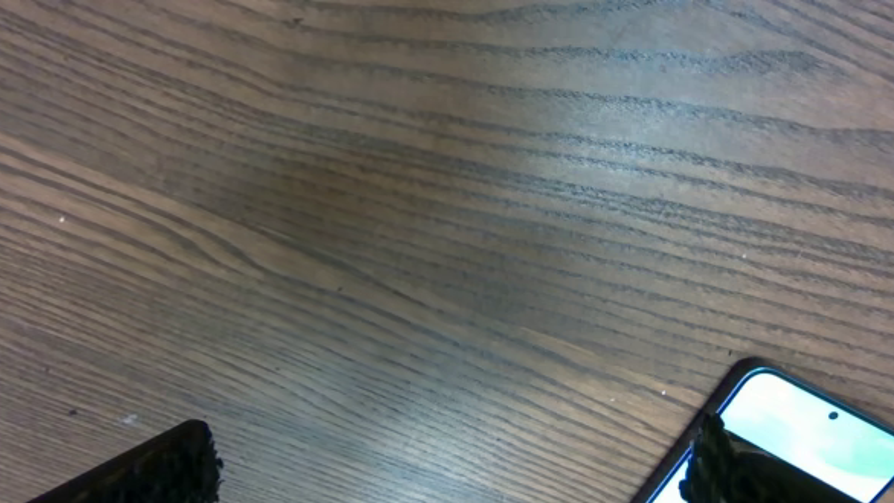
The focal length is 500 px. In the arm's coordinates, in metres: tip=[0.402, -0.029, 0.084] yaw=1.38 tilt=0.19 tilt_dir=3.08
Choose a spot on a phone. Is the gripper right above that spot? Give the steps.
Phone: at (813, 447)
Where the gripper would land: (465, 303)
Offset right in the picture ~ 0.131 m
Offset up in the picture ~ -0.053 m
Picture right, in the arm's axes = (cos(yaw), sin(yaw)) = (cos(1.38), sin(1.38)) = (0.190, 0.982)
Picture up, in the arm's axes = (-sin(yaw), cos(yaw)) = (-0.982, 0.190)
Move = offset right * picture right + offset up * picture up = 0.131 * (0.190, 0.982) + (-0.053) * (-0.982, 0.190) = (0.077, 0.119) m
Goal = tip + move = (0.402, -0.029) + (0.077, 0.119) = (0.479, 0.090) m
Distance to move = sqrt(0.077**2 + 0.119**2) = 0.142 m
Lined up (within 0.02 m)? 0.142 >= 0.02, so no
